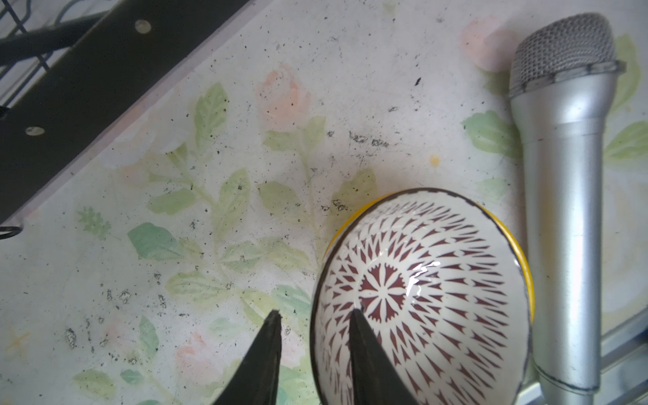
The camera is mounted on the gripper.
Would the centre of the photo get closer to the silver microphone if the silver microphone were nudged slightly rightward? no
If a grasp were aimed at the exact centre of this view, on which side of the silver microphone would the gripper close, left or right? left
